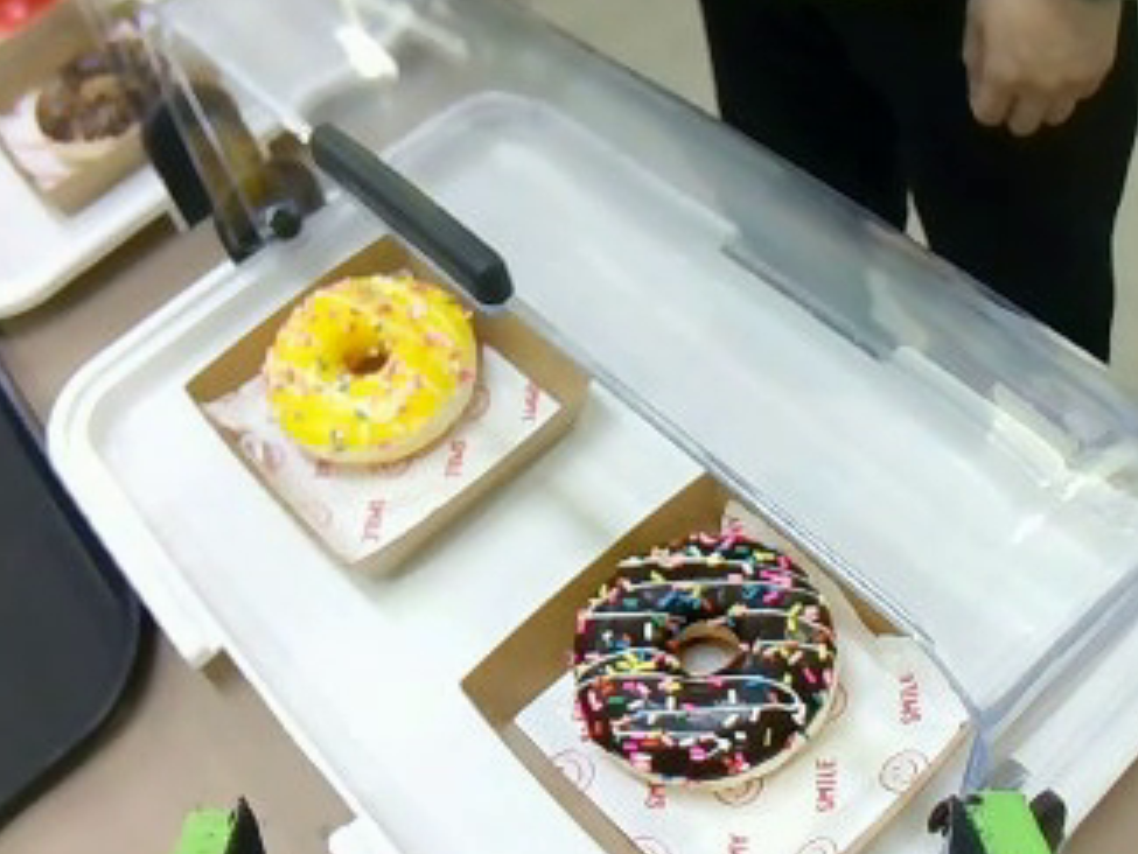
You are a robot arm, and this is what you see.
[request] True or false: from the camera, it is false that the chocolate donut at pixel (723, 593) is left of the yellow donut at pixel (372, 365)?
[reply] True.
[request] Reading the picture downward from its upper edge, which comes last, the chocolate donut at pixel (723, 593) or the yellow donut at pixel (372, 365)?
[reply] The chocolate donut.
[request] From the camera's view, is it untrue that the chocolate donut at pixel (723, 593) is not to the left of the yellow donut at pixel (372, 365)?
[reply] No.
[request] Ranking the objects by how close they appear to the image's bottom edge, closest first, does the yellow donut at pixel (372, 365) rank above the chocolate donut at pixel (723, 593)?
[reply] No.
